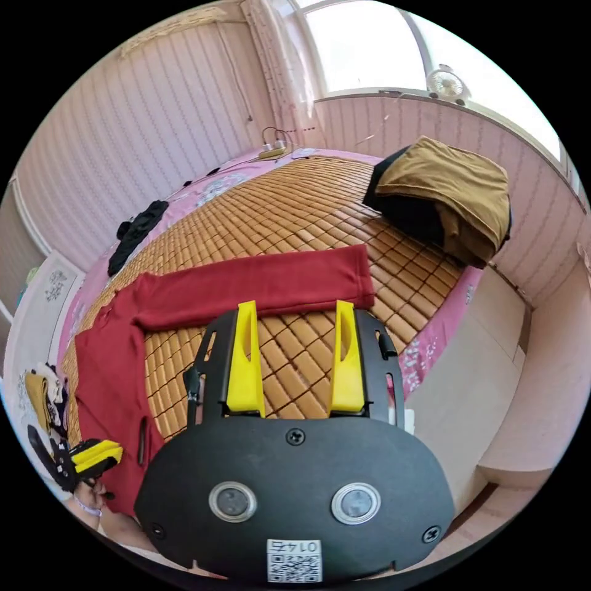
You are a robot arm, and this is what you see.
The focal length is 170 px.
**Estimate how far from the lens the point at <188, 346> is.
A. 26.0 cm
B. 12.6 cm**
A

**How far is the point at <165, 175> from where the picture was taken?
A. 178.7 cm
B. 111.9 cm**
B

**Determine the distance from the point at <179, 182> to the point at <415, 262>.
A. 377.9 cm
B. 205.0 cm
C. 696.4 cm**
B

